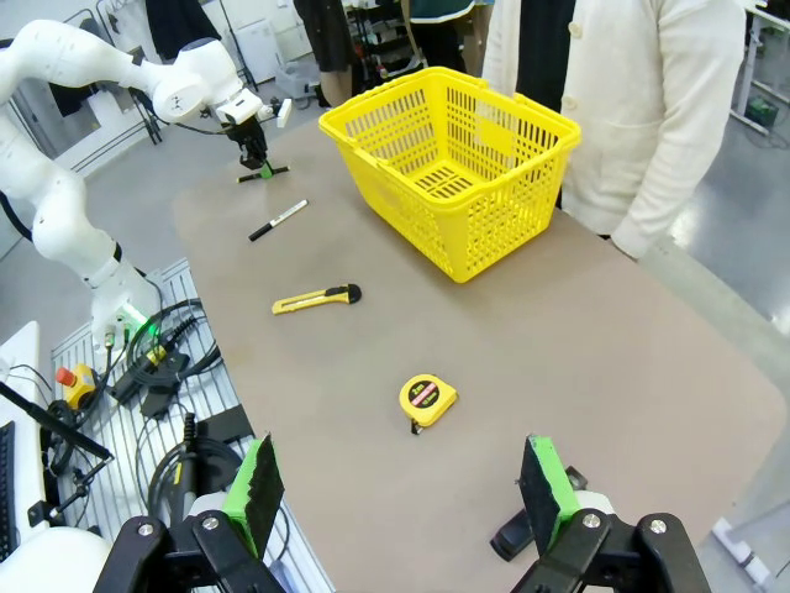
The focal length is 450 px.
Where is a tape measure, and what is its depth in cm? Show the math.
Position in the image: (426, 398)
Edges: (407, 415), (442, 380)
Size in pixels = √((442 − 407)² + (415 − 380)²) = 49 px
Physical size ≈ 6.0 cm
Distance from the camera = focal length × physical size ÷ size in pixels = 450 × 6.0 ÷ 49 = 55.1 cm
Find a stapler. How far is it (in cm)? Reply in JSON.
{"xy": [517, 539], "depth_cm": 41.2}
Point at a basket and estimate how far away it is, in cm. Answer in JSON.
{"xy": [494, 236], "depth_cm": 59.7}
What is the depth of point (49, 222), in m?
0.642
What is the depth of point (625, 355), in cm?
53.2
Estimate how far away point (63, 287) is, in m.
2.470
